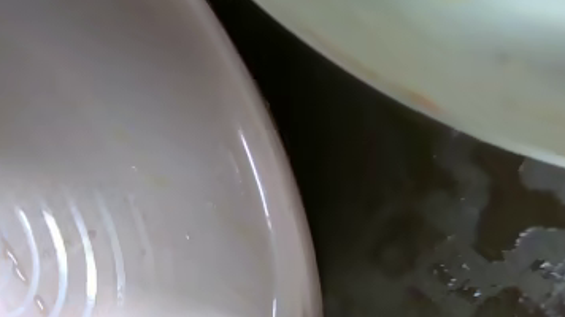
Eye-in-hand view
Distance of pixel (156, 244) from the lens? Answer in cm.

10.9 centimeters

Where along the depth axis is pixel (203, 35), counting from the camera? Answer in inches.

3.6 inches

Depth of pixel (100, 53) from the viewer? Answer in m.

0.099 meters

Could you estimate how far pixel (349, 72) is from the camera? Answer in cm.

8.0 centimeters

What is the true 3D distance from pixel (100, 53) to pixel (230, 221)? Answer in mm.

40 millimeters

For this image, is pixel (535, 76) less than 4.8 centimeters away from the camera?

nope

